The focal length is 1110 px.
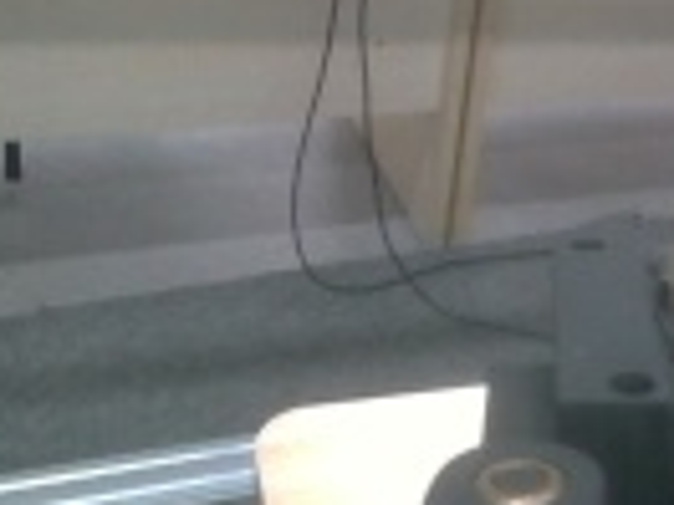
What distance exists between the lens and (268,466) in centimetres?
45.2

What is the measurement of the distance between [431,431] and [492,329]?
1.117m

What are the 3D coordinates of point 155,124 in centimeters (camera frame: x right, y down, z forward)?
(-21.6, -15.9, 145.0)

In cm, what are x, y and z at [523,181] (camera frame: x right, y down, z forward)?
(32.5, -12.3, 189.4)

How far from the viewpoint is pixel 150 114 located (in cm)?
143.9

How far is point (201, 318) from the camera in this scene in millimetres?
1547

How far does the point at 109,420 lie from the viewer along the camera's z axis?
4.545 ft

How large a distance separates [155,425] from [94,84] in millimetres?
413

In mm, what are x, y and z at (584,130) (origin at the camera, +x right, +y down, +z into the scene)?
(468, -231, 2044)

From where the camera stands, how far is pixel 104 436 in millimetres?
1363

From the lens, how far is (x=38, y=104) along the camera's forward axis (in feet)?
4.580

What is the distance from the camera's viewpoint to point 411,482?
1.464 ft

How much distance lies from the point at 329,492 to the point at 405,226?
1.331m

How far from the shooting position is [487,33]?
152.4cm

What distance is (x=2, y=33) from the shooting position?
4.387 ft

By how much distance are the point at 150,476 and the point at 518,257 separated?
684 mm
